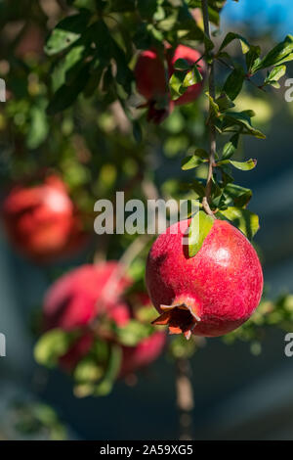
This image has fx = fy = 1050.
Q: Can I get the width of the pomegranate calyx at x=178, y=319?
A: Looks like 26mm.
